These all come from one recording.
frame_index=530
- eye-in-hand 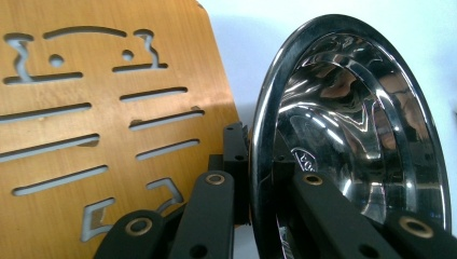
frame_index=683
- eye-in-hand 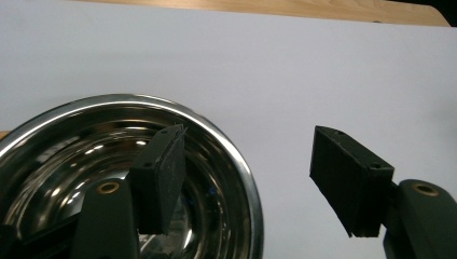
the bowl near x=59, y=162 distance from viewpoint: 13 cm
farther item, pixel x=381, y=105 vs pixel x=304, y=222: pixel x=381, y=105
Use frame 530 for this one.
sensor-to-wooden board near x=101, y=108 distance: 11 cm
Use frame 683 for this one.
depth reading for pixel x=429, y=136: 30 cm
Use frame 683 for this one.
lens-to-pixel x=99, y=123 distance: 13 cm
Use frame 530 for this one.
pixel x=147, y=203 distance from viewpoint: 11 cm
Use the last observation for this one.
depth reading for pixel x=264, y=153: 21 cm
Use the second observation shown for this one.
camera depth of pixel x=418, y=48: 38 cm
